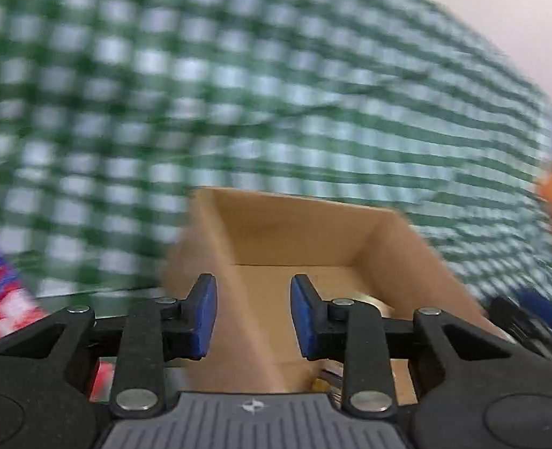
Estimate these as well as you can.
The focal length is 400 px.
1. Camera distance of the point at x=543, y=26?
Somewhere near 1024 mm.
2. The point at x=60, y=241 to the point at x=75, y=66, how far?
Around 223 mm.
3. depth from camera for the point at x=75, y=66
It's roughly 428 mm from the lens.
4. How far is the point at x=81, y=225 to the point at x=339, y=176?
Close to 433 mm.
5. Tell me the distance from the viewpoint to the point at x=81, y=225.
418 mm.
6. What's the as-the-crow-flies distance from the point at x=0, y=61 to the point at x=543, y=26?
Straight line: 1513 mm.
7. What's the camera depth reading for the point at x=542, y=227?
The camera is 1084 mm from the point at x=542, y=227.
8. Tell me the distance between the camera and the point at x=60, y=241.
Somewhere near 388 mm.
